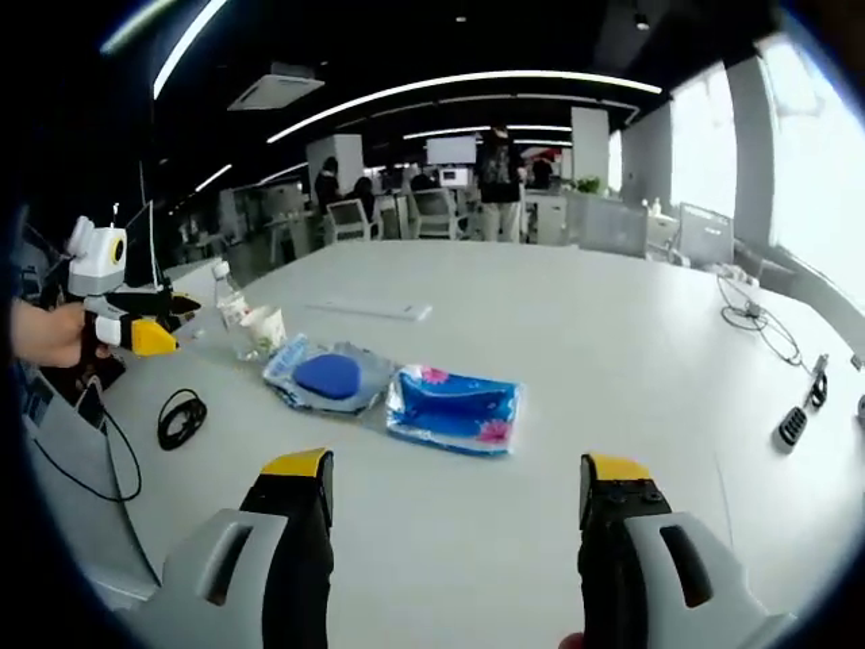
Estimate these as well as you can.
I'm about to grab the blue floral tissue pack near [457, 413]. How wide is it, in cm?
That'd be about 13.5 centimeters.

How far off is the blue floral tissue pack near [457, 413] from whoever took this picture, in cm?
The blue floral tissue pack near [457, 413] sits about 29.1 centimeters away.

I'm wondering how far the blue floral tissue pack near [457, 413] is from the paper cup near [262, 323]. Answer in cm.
Just about 31.3 centimeters.

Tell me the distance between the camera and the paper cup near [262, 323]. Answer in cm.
36.3 centimeters or so.

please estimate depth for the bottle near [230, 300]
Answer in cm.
It's 36.1 centimeters away.

